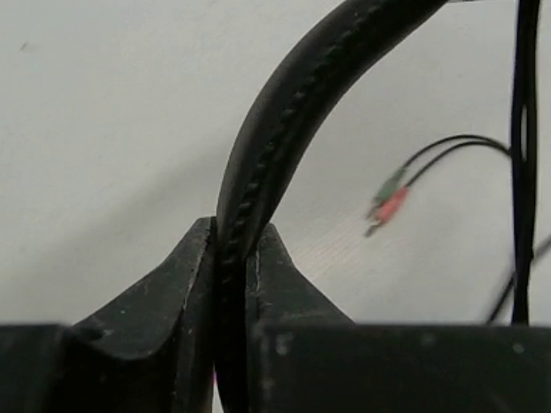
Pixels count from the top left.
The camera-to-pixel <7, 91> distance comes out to 41 centimetres.
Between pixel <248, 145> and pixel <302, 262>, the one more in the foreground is pixel <248, 145>.
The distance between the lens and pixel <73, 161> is 39 centimetres.
